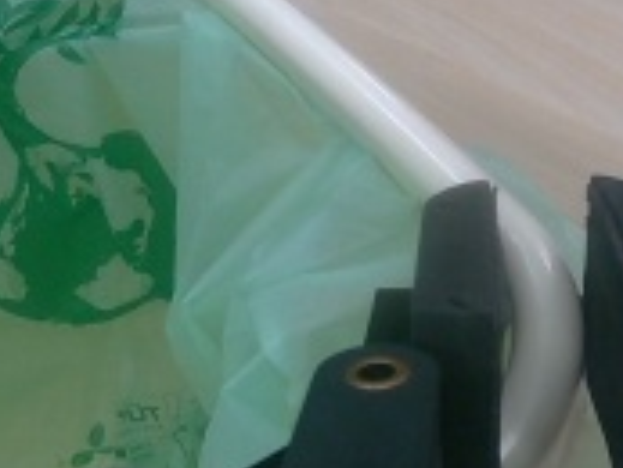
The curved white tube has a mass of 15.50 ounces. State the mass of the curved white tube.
15.50 ounces

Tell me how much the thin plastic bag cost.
I can't tell the bag's price from the photo.

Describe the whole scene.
A thin, translucent green plastic bag with a dark green globe-like print hangs over a curved white tube. Dark gripper parts, one with a brass-coloured ring around a hole, are in front of it at the lower right, with one part on either side of the tube. A pale, wood-like surface is visible at the upper right.

Depth order question: does the liner at 45,203 come after the point at 563,437 going away from the camera? Reply YES or NO.
YES.

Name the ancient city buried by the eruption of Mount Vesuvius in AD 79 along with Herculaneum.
Pompeii

